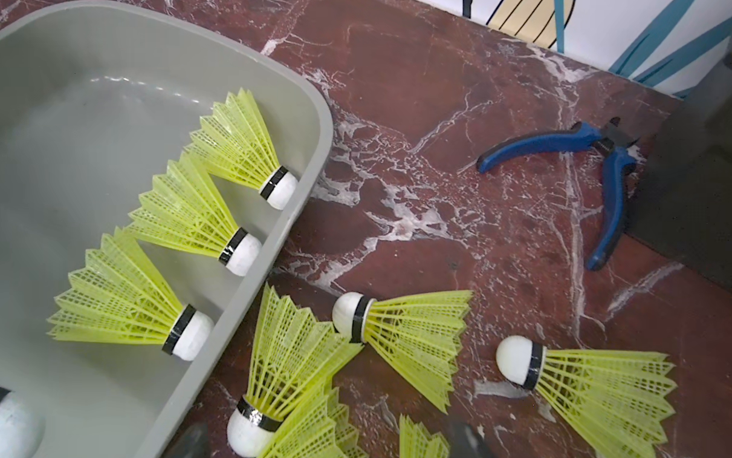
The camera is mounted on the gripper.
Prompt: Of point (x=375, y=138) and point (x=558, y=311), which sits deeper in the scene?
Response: point (x=375, y=138)

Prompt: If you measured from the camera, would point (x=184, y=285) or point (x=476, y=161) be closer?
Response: point (x=184, y=285)

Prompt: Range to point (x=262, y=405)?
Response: 21.1 centimeters

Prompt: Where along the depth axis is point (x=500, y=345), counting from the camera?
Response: 26.1 centimeters

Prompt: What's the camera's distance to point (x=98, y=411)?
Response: 21.7 centimeters

